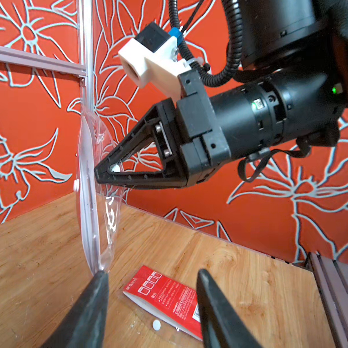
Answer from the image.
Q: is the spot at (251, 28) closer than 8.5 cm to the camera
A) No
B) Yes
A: A
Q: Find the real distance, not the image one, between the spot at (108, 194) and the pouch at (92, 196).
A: 1.6 cm
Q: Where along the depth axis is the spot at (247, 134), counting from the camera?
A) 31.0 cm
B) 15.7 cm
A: B
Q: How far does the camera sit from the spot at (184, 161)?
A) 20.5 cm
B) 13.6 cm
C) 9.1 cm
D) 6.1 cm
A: B
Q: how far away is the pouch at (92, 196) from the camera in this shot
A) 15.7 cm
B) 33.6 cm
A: A
